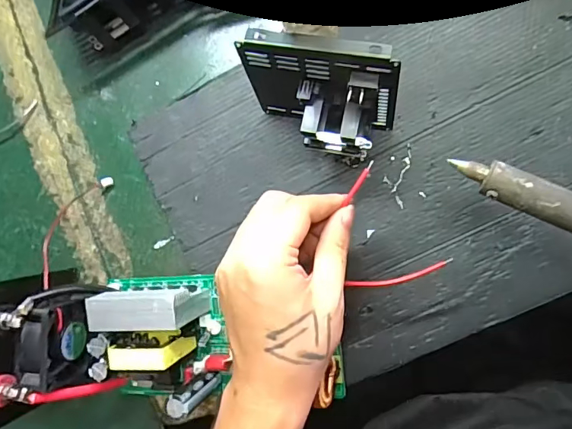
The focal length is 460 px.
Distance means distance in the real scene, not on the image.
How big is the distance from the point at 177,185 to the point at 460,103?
223 mm

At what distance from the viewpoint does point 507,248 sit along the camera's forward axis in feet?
1.055

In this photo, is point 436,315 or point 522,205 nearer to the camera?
point 522,205

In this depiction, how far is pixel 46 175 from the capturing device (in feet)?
1.320

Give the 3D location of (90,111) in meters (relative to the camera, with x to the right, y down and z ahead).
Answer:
(-0.160, -0.085, 0.391)

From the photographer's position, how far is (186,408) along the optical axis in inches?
12.39

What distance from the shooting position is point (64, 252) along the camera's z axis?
0.403 meters

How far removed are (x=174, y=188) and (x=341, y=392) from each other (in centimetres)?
20.1

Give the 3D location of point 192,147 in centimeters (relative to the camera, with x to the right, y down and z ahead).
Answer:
(-7.3, -5.2, 36.8)

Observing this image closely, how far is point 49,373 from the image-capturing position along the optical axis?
338 millimetres

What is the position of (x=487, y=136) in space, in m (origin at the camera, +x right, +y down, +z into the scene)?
(0.144, -0.056, 0.325)

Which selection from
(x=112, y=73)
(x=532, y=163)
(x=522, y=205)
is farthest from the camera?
(x=112, y=73)

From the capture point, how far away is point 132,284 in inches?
14.82

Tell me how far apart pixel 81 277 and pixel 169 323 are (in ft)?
0.418

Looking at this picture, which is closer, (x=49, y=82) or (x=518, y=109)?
(x=518, y=109)

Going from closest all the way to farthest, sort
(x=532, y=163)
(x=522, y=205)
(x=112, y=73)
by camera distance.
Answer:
(x=522, y=205)
(x=532, y=163)
(x=112, y=73)

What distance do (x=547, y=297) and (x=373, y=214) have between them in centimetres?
13.4

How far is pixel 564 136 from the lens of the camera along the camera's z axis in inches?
12.36

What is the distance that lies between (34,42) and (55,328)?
0.237m

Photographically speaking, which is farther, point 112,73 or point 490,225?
point 112,73

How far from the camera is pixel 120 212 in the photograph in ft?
1.277

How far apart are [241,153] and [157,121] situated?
73 millimetres

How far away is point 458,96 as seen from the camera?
0.328 metres
